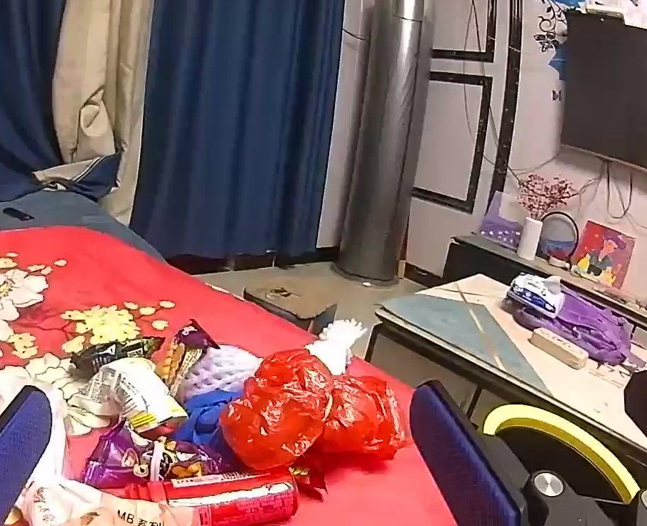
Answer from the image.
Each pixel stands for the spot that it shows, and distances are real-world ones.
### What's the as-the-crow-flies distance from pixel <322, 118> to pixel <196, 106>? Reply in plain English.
The vector from pixel <322, 118> to pixel <196, 106> has a length of 0.75 m.

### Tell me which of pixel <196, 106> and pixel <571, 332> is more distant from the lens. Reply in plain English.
Of pixel <196, 106> and pixel <571, 332>, the camera is farther from pixel <196, 106>.

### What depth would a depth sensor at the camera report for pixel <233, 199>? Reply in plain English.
The distance between the lens and pixel <233, 199> is 2.19 m.

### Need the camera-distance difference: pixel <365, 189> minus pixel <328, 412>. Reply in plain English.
Along the optical axis, pixel <365, 189> is offset behind pixel <328, 412> by 2.29 m.

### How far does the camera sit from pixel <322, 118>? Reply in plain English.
Pixel <322, 118> is at a depth of 2.35 m.

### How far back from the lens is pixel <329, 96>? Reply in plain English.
Pixel <329, 96> appears at a camera distance of 2.34 m.

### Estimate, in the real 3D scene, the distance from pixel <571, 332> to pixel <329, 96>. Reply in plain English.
Taking depth into account, pixel <571, 332> and pixel <329, 96> are 1.81 m apart.

